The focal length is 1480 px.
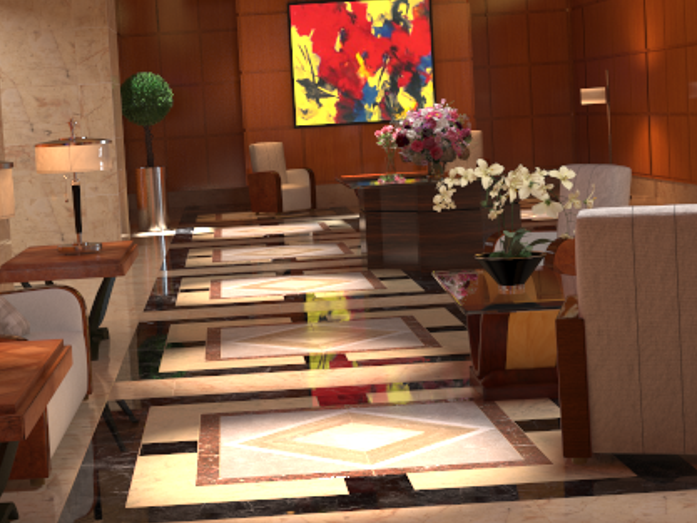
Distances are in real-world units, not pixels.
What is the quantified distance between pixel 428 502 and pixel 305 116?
15.6 m

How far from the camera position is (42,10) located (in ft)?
50.9

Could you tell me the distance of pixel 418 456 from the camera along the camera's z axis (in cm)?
585

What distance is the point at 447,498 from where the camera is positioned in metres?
5.22

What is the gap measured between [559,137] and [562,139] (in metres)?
0.06

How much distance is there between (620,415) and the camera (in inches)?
217

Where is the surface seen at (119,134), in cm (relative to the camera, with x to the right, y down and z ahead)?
(-257, -142, 1644)

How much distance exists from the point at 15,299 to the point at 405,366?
2.08 m

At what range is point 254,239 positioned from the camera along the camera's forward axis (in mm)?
16122

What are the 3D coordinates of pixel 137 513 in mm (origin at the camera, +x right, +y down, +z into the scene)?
(-741, 887, 5189)

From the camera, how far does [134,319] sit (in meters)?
10.2

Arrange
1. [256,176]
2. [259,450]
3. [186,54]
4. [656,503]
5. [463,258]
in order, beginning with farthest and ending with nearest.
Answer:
[186,54]
[256,176]
[463,258]
[259,450]
[656,503]

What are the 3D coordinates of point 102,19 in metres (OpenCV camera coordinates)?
(-2.62, -2.58, 15.59)

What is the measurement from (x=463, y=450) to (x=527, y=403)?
922mm

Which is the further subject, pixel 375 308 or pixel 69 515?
pixel 375 308

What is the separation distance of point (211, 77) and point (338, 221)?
543 centimetres

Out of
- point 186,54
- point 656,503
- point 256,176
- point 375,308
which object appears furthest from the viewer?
point 186,54

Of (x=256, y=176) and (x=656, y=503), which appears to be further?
(x=256, y=176)

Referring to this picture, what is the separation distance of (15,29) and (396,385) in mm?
9506

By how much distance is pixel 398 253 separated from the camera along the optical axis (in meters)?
12.4

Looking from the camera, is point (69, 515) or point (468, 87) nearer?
point (69, 515)

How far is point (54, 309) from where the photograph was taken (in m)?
7.18

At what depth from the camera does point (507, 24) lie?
2287cm
